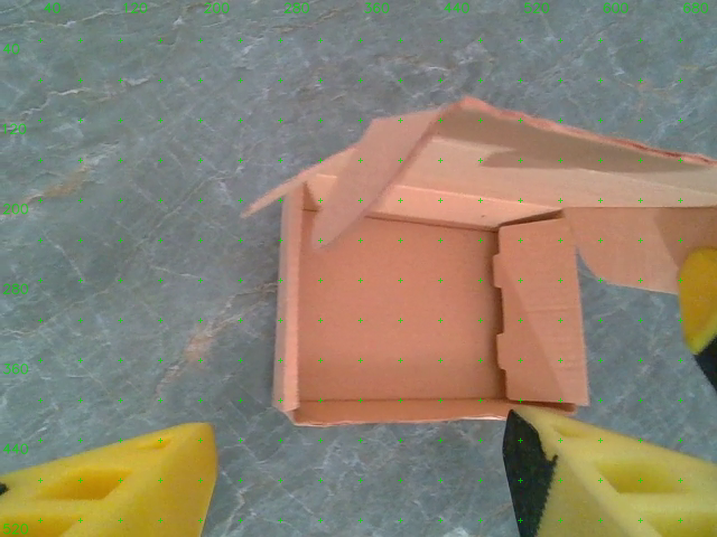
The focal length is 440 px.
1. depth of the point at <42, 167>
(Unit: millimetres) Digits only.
209
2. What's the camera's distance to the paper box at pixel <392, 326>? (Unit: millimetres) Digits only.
237
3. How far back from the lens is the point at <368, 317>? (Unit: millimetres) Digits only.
234
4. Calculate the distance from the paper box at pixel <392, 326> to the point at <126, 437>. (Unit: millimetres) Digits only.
138
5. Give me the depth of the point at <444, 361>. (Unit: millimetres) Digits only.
241
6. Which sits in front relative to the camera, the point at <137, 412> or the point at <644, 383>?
point at <137, 412>
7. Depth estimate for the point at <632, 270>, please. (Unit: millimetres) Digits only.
195
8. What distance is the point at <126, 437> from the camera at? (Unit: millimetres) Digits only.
198
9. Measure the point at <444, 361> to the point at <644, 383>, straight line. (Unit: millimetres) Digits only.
146
